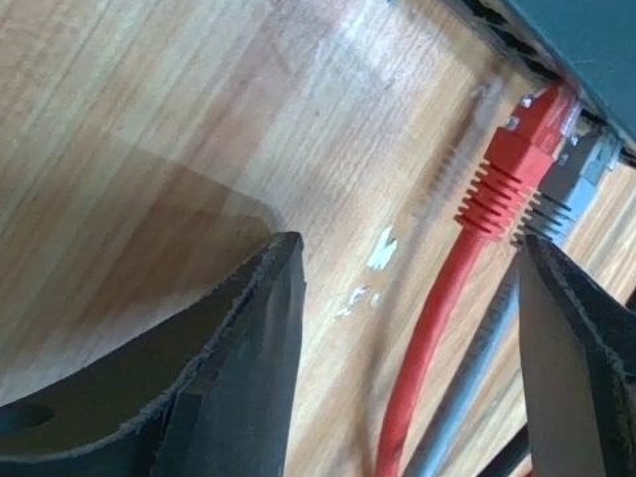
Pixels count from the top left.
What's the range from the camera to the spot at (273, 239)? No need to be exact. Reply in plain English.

The spot at (273, 239) sits 15 cm from the camera.

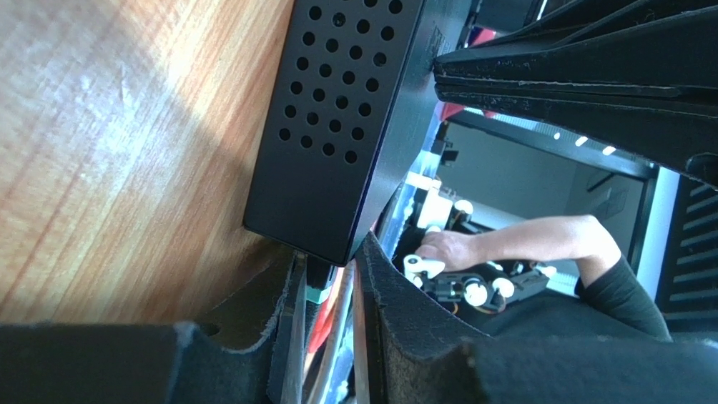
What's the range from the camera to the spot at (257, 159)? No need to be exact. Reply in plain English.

The spot at (257, 159) sits 10 cm from the camera.

